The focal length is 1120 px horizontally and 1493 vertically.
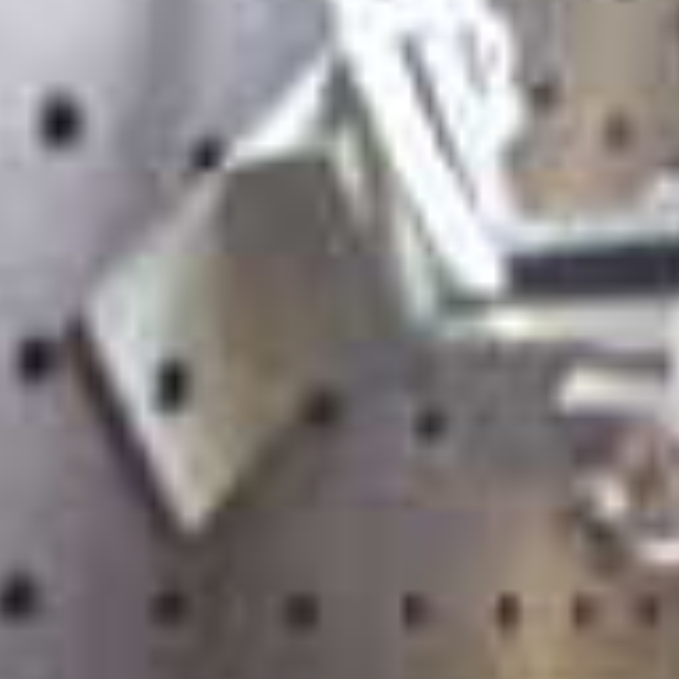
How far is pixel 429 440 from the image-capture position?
19.8 centimetres

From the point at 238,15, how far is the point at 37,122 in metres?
0.036

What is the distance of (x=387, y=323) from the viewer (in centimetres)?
15.2

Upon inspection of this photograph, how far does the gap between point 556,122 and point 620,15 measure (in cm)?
2.9

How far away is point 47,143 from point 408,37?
2.06 inches

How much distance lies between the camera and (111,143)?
152mm

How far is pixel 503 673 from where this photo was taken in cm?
20.9

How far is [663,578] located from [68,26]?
164mm

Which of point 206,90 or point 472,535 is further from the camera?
point 472,535

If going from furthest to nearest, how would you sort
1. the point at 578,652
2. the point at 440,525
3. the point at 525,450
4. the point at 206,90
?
the point at 578,652 > the point at 440,525 > the point at 206,90 > the point at 525,450

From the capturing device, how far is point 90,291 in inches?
5.93

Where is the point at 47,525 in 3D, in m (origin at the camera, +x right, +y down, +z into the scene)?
(-0.039, 0.019, 0.147)

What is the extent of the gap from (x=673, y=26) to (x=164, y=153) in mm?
136

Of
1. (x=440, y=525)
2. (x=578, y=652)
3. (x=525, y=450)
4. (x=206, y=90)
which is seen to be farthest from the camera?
(x=578, y=652)

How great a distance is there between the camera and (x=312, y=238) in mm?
153

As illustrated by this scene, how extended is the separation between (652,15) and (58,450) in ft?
0.503

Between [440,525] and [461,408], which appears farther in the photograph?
[440,525]

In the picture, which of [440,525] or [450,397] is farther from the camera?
[440,525]

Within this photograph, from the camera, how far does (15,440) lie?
144 millimetres

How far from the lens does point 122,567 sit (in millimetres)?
155

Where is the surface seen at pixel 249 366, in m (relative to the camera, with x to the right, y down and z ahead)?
(-0.013, 0.003, 0.164)

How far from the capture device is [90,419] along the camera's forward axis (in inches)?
5.95

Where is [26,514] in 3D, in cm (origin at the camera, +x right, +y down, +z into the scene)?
(-4.2, 1.8, 14.5)
